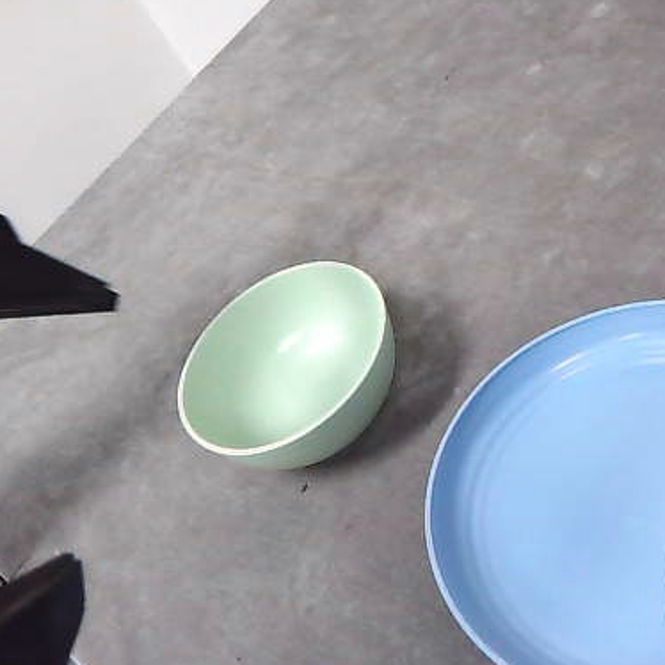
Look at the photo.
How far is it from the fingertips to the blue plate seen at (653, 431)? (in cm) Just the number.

28.7

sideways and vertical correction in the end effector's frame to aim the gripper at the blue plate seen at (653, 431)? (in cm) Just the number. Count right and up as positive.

13.0, -8.6

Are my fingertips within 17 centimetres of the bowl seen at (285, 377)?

no

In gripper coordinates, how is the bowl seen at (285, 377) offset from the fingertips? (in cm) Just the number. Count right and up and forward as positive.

-5.9, -11.1, 38.0

